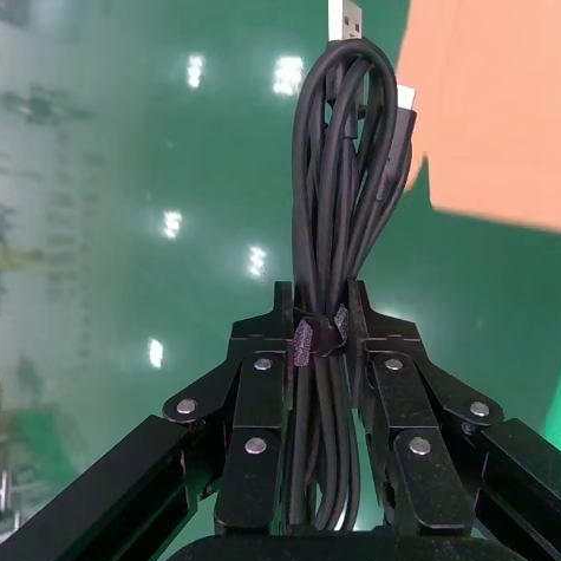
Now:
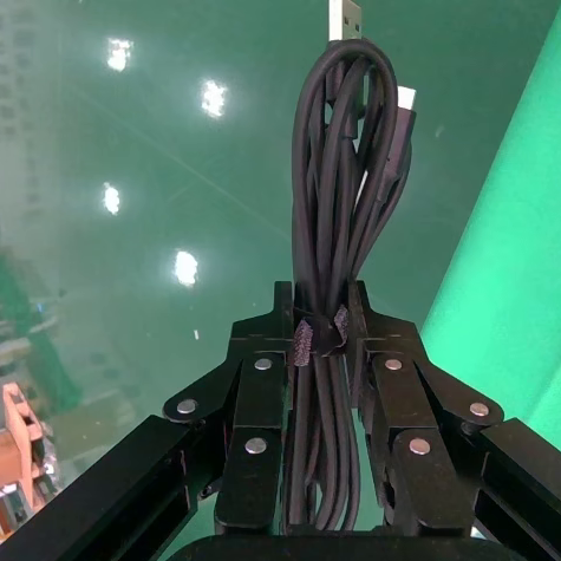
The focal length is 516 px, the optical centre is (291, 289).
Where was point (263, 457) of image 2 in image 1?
on the gripper
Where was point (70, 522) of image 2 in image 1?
on the gripper
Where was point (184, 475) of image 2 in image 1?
on the gripper
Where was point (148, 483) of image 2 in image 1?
on the gripper
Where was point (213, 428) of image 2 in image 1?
on the gripper
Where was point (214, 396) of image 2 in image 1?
on the gripper
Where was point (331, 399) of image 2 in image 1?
on the gripper
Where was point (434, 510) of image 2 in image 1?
on the gripper
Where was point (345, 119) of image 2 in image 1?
moved
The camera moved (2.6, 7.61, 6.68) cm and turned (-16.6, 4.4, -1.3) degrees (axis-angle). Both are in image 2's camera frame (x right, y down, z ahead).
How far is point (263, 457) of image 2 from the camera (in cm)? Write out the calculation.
In image 1: it moves with the camera, so can't triangulate
Depth ≈ 9.1 cm
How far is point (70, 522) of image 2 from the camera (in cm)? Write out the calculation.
In image 1: it moves with the camera, so can't triangulate
Depth ≈ 7.9 cm
